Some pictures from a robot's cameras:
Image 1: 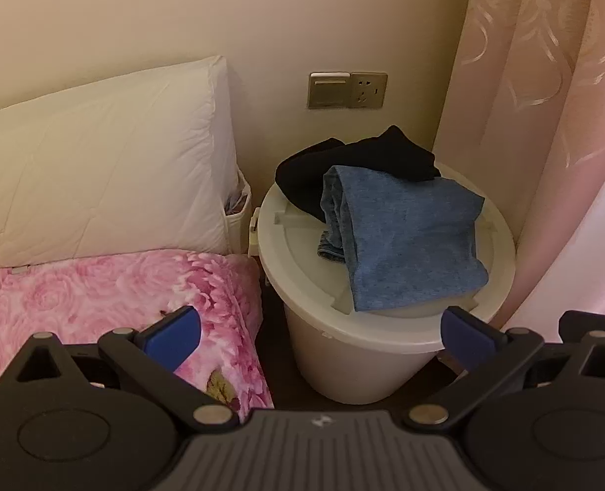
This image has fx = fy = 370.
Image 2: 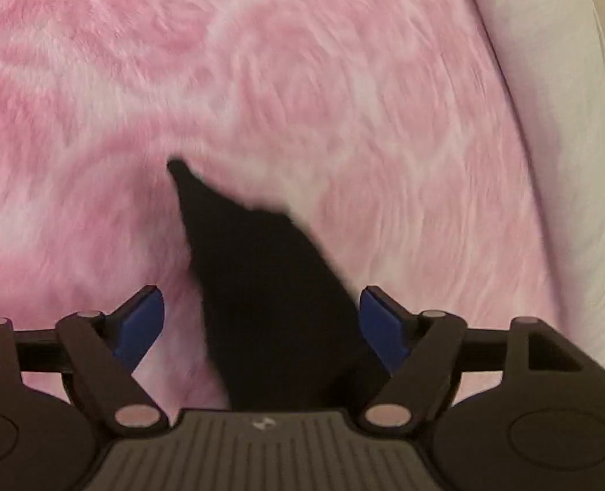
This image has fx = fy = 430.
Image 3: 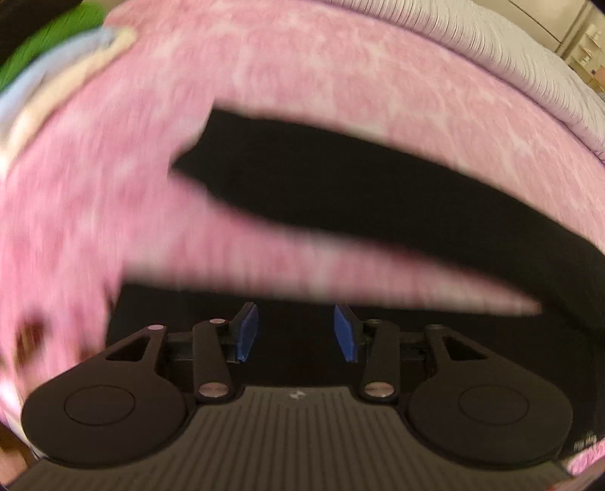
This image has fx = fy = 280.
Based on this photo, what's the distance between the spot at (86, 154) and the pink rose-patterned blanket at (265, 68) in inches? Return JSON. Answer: {"answer_in": 9.7}
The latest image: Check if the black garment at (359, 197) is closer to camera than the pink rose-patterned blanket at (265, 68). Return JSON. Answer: {"answer": true}
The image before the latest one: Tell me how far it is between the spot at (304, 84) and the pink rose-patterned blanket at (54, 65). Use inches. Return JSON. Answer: {"answer_in": 6.4}
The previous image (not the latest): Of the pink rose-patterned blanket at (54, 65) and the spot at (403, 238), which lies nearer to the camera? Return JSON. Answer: {"answer": "pink rose-patterned blanket at (54, 65)"}
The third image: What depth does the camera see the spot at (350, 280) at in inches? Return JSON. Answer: {"answer_in": 9.1}
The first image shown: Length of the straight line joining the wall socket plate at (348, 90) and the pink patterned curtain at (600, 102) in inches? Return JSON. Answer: {"answer_in": 19.6}
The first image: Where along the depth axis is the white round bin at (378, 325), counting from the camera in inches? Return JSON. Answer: {"answer_in": 20.5}
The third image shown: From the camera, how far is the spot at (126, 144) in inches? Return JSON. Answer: {"answer_in": 9.2}
